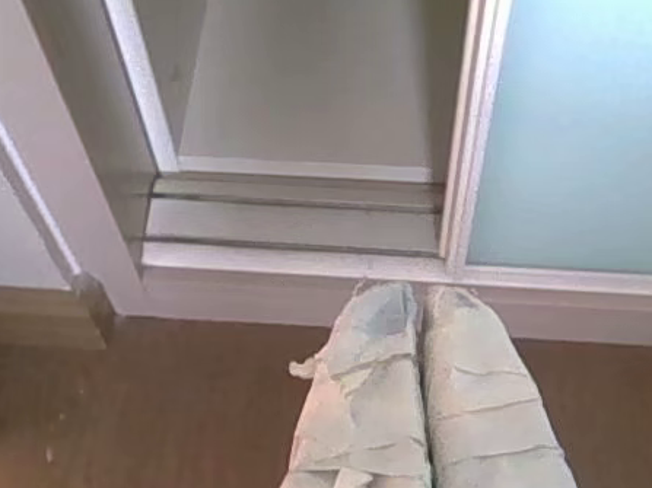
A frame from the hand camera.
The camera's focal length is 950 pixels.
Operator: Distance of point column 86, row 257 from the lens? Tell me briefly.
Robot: Depth: 71.6 cm.
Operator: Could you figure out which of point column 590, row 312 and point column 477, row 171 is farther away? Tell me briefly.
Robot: Farther: point column 590, row 312
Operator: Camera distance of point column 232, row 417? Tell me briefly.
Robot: Depth: 75.1 cm.
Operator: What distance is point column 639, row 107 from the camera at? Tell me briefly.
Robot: 57.2 cm or so.
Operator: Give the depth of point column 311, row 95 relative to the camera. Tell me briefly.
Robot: I'd estimate 82.4 cm.
